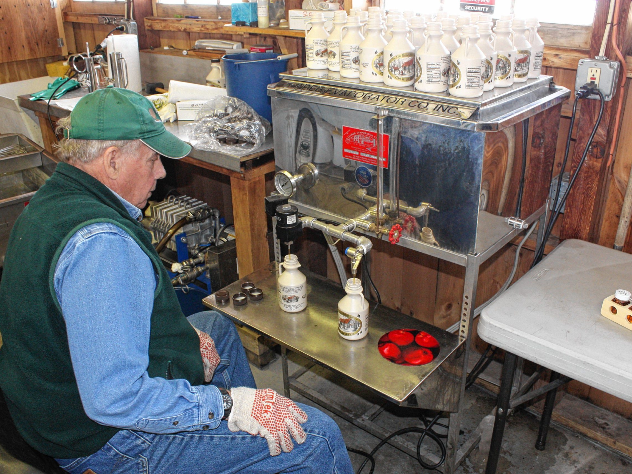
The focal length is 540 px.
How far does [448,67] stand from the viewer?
4.33ft

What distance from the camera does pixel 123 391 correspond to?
3.40ft

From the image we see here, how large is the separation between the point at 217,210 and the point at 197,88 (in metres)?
0.55

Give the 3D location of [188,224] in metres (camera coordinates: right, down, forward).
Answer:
(-0.57, -0.06, 2.43)

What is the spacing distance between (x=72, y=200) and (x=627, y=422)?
1.92 meters

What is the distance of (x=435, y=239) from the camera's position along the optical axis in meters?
1.41

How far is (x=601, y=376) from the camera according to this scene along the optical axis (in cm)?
112

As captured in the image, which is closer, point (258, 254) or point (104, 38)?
point (258, 254)

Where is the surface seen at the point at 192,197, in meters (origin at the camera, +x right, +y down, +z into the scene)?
(-0.71, -0.23, 3.14)

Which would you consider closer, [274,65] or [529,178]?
[529,178]

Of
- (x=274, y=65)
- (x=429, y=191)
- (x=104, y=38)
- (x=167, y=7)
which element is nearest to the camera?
(x=429, y=191)

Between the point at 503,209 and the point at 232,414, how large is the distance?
0.86 metres

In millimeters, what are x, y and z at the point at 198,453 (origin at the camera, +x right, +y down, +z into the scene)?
(-263, 484, 1210)

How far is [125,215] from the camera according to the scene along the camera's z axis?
1171mm

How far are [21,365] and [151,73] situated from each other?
2307 mm

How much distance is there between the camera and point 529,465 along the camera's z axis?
1795 millimetres

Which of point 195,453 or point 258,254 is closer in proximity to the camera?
point 195,453

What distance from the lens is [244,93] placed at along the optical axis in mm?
2119

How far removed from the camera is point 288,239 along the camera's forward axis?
5.05 ft

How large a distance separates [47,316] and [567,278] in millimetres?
1251

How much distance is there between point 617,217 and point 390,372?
93 centimetres

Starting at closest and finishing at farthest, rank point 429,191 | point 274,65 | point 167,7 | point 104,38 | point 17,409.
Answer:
1. point 17,409
2. point 429,191
3. point 274,65
4. point 167,7
5. point 104,38

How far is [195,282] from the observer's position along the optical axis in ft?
8.03
